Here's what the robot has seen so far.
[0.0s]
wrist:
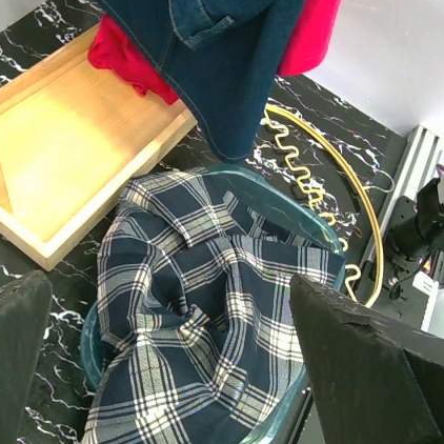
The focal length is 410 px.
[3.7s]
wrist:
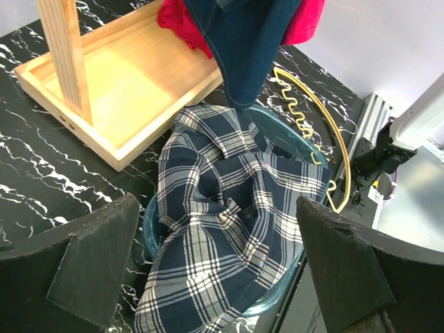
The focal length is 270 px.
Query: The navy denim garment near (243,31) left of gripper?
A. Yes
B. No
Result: B. No
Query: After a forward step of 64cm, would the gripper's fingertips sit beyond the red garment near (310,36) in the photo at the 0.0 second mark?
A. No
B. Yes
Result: B. Yes
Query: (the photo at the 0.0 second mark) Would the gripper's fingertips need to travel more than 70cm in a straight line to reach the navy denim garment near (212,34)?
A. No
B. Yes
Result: A. No
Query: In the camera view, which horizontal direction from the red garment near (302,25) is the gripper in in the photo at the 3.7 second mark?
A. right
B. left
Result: B. left
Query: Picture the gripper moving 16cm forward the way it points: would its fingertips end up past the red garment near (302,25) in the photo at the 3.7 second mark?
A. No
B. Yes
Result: A. No
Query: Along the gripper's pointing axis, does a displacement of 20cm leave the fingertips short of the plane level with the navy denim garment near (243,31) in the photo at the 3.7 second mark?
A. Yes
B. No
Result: A. Yes
